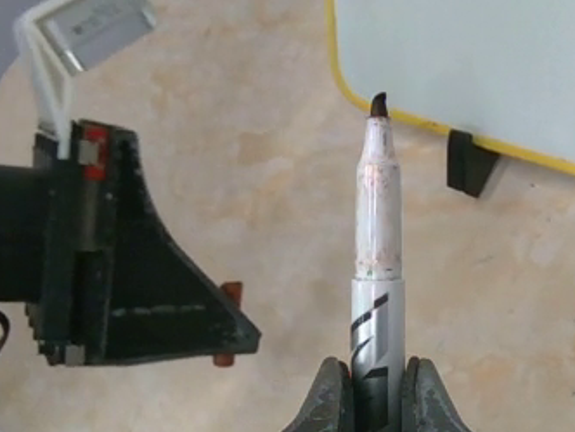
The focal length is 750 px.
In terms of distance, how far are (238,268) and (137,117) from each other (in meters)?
0.183

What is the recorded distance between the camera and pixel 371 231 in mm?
133

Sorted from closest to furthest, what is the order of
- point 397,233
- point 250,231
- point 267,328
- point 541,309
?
1. point 397,233
2. point 541,309
3. point 267,328
4. point 250,231

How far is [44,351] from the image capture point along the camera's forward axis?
12.24 inches

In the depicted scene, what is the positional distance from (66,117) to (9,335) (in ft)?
0.931

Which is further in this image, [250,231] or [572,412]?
[250,231]

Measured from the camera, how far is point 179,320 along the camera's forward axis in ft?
1.146

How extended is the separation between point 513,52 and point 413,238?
0.376 feet

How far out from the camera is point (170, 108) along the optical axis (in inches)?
22.70

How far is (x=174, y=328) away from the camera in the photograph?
34.9 cm

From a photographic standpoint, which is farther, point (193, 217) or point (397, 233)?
point (193, 217)

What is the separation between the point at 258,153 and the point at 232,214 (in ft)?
0.147

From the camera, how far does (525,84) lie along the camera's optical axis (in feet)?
1.135

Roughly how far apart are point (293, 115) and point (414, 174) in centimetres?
10.9

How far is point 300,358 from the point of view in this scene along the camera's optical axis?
1.348 ft

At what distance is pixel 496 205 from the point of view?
15.37 inches

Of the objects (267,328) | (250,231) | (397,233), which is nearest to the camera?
(397,233)

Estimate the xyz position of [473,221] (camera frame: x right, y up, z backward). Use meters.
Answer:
(0.100, -0.003, -0.393)

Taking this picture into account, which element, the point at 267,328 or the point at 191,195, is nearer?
the point at 267,328

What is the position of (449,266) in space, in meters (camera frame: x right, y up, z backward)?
(0.086, -0.027, -0.388)

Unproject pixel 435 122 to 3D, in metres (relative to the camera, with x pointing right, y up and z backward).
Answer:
(0.080, 0.050, -0.398)

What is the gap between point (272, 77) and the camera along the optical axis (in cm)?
53.3

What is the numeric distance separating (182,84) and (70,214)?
0.297 meters
